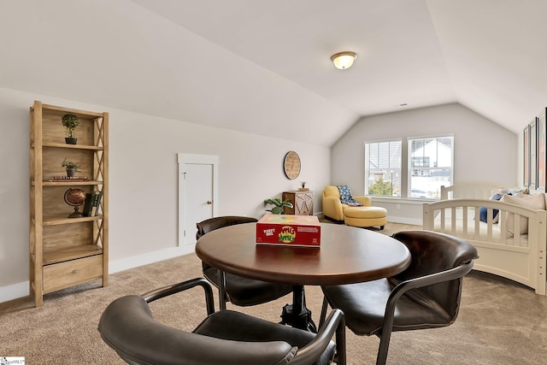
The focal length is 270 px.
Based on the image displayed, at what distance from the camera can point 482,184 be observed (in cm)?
520

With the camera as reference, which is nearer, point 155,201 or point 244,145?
point 155,201

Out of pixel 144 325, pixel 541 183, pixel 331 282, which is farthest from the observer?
pixel 541 183

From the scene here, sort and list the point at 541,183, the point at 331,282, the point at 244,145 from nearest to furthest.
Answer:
the point at 331,282, the point at 541,183, the point at 244,145

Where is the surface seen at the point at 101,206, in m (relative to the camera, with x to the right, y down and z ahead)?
(-1.80, 0.25, 2.81)

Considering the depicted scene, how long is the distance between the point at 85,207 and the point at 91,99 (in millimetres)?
1172

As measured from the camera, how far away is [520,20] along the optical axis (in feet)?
6.46

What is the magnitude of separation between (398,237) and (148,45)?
9.28ft

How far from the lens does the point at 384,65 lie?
360 cm

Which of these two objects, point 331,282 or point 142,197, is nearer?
point 331,282

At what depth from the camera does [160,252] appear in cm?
359

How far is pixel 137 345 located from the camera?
0.50m

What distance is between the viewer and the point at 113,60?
266 cm

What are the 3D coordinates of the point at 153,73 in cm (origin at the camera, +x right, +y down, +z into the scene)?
(-134, -121, 301)

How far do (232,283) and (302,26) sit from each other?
2438 millimetres

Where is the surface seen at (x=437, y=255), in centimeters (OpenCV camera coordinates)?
(84, 37, 138)

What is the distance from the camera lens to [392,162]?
21.2ft

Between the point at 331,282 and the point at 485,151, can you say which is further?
the point at 485,151

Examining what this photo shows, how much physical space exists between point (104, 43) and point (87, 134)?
1.01 meters

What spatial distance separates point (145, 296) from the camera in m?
1.00

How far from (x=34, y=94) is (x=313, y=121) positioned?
4.46 m

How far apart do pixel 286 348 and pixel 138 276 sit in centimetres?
304

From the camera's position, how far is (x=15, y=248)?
2500mm
